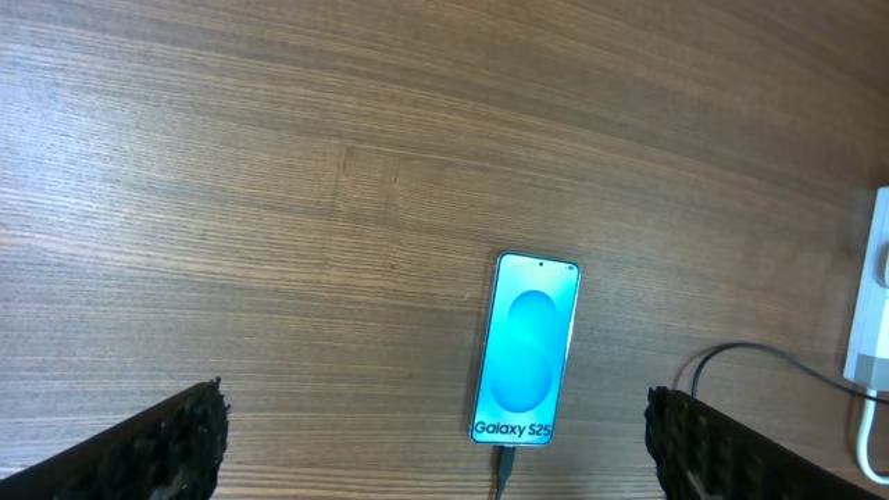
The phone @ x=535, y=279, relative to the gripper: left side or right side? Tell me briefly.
It's right for the phone.
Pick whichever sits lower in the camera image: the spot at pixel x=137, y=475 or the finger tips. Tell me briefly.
In the camera image, the spot at pixel x=137, y=475 appears lower than the finger tips.
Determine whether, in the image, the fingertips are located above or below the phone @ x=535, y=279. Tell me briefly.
The fingertips appear below the phone @ x=535, y=279 in the image.
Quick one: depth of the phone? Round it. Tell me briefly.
Its depth is about 34 centimetres.
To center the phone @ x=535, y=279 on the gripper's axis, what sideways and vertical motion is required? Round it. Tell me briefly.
Move the gripper 7 centimetres right and 10 centimetres down.
